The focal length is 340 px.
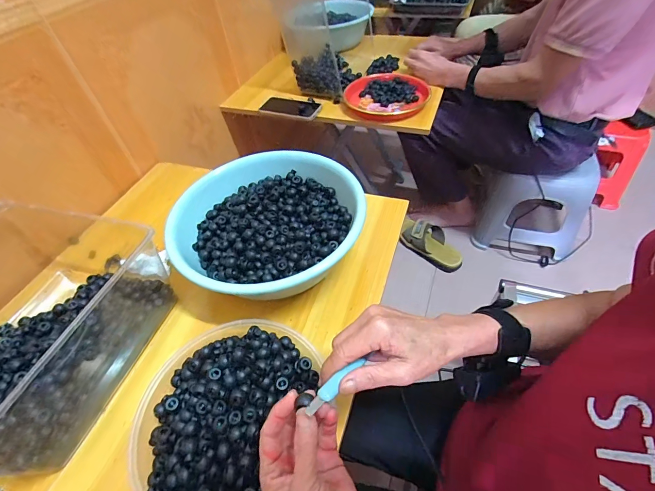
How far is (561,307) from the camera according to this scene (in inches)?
13.28

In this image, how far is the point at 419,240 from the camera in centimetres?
113.4

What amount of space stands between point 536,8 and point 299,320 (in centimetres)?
102.9

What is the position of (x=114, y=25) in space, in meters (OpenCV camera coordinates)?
(-0.403, -0.417, 0.637)

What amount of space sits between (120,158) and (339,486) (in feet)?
2.398

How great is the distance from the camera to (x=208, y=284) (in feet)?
1.423

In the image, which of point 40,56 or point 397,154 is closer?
point 40,56

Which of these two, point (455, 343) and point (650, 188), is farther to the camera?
point (650, 188)

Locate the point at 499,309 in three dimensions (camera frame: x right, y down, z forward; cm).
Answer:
(17.5, 6.5, 34.1)

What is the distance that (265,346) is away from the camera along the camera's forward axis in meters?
0.430

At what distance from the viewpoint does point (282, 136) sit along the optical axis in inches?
38.88

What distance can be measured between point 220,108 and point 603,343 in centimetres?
96.6

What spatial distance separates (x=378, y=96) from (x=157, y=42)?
0.519 meters

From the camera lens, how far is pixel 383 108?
2.768ft

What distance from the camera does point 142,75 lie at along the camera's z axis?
0.721m

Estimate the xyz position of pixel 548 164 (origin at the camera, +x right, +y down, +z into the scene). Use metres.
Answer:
(0.560, -0.205, 0.848)

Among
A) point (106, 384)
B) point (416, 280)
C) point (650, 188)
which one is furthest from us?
point (650, 188)

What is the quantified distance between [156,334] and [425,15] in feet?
4.374

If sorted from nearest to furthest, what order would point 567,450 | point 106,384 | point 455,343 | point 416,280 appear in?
point 567,450
point 455,343
point 106,384
point 416,280

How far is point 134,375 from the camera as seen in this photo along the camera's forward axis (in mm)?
468

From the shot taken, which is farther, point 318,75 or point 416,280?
point 416,280

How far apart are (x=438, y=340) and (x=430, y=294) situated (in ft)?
2.702

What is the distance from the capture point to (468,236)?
46.28 inches
